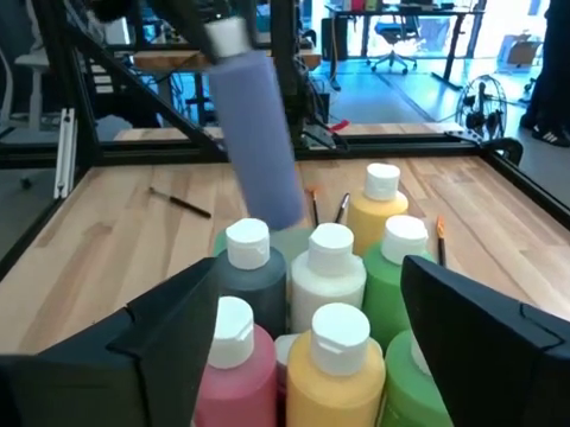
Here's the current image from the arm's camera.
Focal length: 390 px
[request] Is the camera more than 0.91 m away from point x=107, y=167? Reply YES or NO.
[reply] NO
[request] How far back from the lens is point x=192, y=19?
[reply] around 26.0 cm
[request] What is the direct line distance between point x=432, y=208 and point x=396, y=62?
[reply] around 479.3 cm
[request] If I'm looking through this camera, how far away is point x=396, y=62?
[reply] around 482.2 cm
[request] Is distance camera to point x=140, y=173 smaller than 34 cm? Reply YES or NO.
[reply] NO
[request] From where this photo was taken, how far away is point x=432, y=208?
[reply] around 57.8 cm
